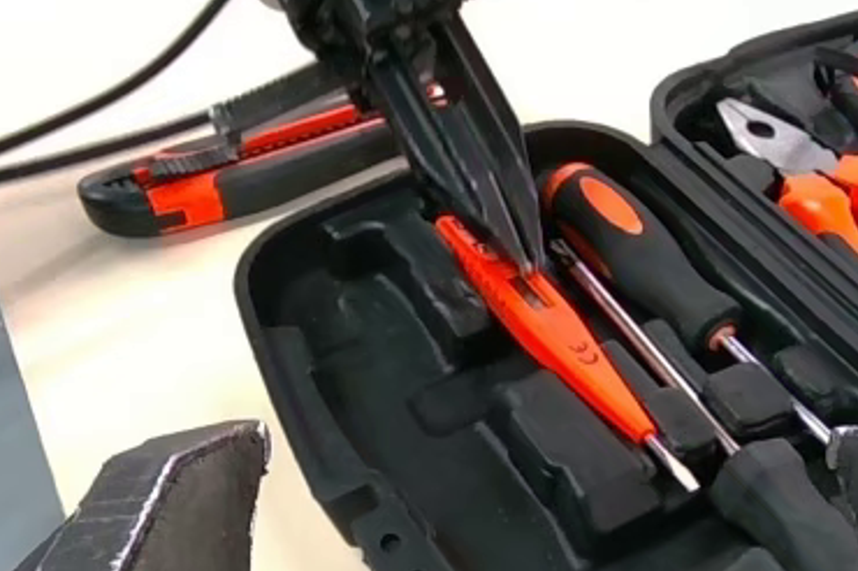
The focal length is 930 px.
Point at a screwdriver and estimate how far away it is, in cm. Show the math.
Location: (617, 233)
Endpoints: (634, 299), (679, 249)
Size in the image = sqrt((679 - 634)^2 + (299 - 249)^2) = 67 px
Physical size: about 2.0 cm
Distance from the camera = focal length * physical size / size in the image = 930 * 2.0 / 67 = 27.8 cm
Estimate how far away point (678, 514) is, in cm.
22.6
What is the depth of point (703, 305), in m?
0.256
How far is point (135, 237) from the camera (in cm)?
32.0
